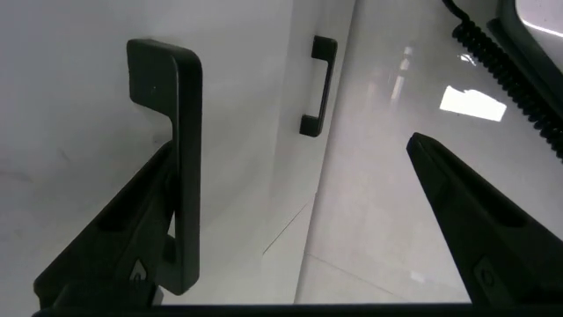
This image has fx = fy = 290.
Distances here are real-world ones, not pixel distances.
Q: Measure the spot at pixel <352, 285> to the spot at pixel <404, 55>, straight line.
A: 0.442 metres
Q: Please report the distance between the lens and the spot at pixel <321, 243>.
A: 0.578 metres
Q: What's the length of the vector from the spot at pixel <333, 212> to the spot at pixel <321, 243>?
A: 0.078 metres
